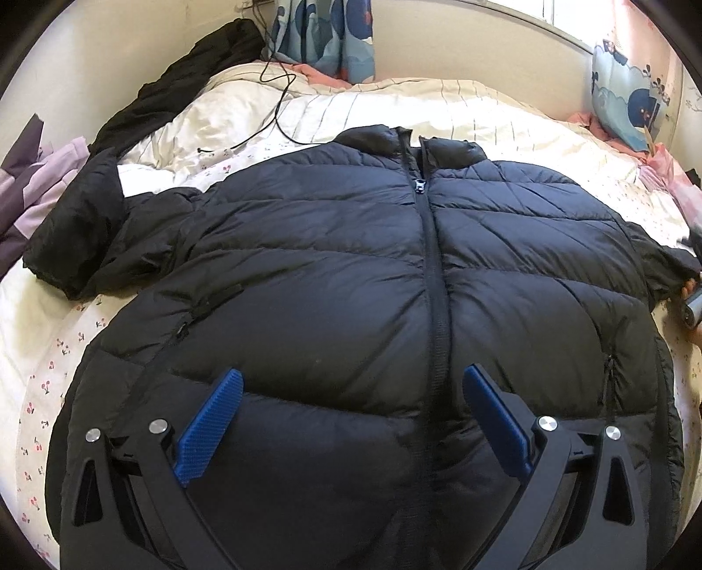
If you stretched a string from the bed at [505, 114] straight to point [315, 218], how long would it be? 0.586 m
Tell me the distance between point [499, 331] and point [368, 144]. 0.303 m
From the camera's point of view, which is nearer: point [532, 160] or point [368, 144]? Point [368, 144]
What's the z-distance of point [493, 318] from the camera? 0.133 m
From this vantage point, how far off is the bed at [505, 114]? 0.454 m
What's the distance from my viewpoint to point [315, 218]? 0.209 m
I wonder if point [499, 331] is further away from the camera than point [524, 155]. Nope
